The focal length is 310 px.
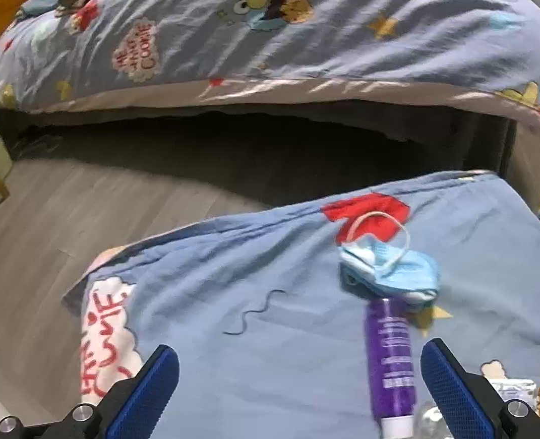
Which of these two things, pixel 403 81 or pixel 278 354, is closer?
pixel 278 354

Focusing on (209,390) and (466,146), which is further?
(466,146)

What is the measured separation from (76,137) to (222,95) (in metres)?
0.785

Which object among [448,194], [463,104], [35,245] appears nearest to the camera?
[448,194]

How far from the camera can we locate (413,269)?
0.229 meters

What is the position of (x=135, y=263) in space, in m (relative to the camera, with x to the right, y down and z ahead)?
(-0.133, 0.039, 0.282)

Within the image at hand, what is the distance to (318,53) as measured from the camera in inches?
18.05

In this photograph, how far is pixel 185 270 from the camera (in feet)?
0.883

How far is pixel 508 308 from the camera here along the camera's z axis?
21.7cm

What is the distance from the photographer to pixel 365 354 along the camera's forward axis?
0.217 meters

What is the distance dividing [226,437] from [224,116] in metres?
0.867

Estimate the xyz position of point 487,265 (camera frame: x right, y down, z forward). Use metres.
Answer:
(0.216, 0.040, 0.251)

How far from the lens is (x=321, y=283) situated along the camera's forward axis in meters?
0.259

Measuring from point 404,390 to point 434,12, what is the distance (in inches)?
18.91

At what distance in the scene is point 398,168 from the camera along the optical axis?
689 millimetres

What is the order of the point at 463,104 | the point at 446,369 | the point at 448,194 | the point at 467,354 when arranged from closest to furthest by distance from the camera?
the point at 446,369 < the point at 467,354 < the point at 448,194 < the point at 463,104

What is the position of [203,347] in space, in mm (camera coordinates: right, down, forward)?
(-55, 101, 230)

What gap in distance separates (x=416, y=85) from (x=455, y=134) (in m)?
0.149

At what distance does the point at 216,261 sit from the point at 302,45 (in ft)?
1.298

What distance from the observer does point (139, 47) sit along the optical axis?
0.589 meters

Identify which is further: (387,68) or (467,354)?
(387,68)

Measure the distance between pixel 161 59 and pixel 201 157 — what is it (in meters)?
0.284

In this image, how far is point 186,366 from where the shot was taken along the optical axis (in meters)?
0.221
